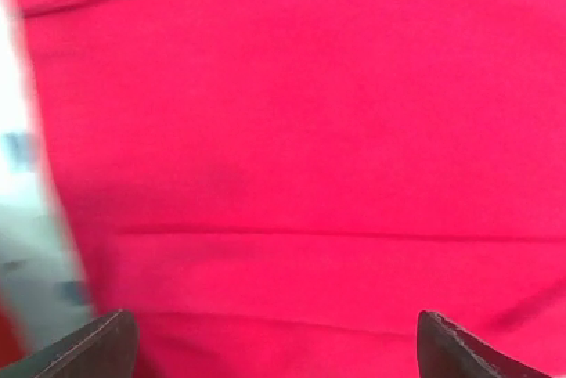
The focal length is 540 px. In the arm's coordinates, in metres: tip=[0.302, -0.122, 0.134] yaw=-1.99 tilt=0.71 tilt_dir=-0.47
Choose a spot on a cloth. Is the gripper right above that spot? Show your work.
Cloth: pixel (336, 117)
Where the gripper would land: (272, 250)
Gap right in the image: about 0.030 m
Gap up in the image: about 0.065 m
Image right, in the arm's axes = (cos(yaw), sin(yaw)) = (cos(-1.99), sin(-1.99)) = (-0.407, -0.913)
Image up, in the arm's axes = (-sin(yaw), cos(yaw)) = (0.913, -0.407)
Move = gap right * image right + gap up * image up = 0.030 * (-0.407, -0.913) + 0.065 * (0.913, -0.407) = (0.047, -0.054) m
Goal = tip + move = (0.302, -0.122) + (0.047, -0.054) = (0.349, -0.176) m
Length of the move = sqrt(0.047^2 + (-0.054)^2) = 0.072 m
Lined up (within 0.02 m)? 0.072 >= 0.02, so no
